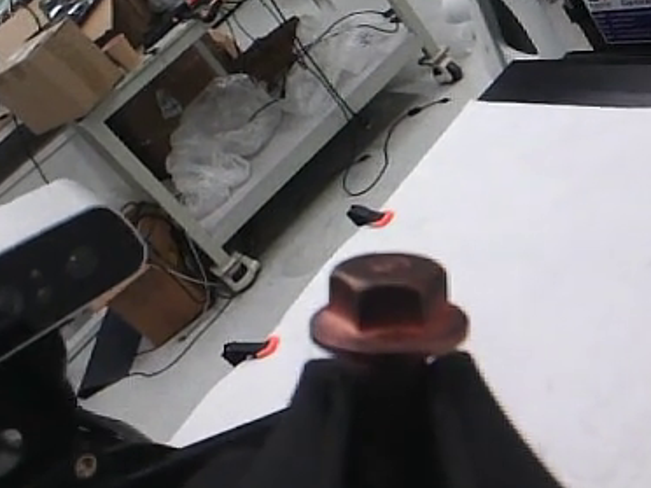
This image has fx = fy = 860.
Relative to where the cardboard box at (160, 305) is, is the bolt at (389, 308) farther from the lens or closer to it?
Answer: Closer
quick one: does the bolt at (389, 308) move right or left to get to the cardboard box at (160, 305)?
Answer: Left
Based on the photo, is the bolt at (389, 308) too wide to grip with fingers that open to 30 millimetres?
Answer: No
